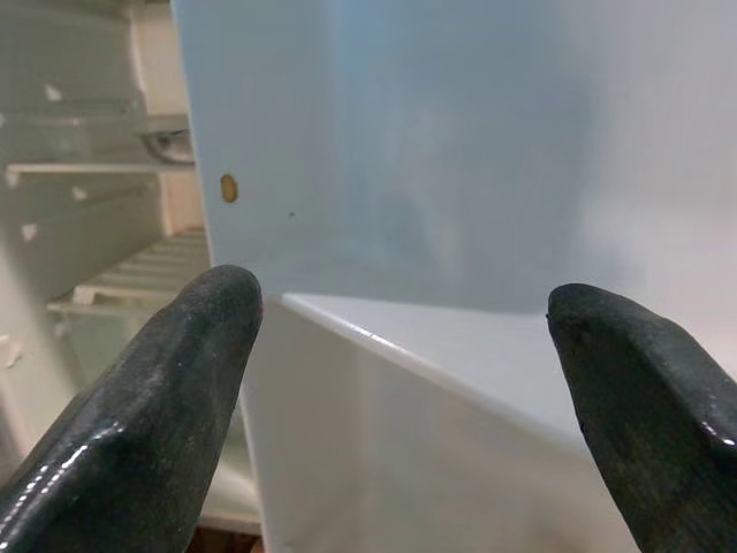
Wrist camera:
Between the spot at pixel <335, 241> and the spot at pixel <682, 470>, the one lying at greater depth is the spot at pixel <335, 241>.
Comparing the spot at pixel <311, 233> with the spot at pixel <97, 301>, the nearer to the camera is the spot at pixel <311, 233>.
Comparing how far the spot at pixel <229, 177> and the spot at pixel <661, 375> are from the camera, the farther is the spot at pixel <229, 177>.
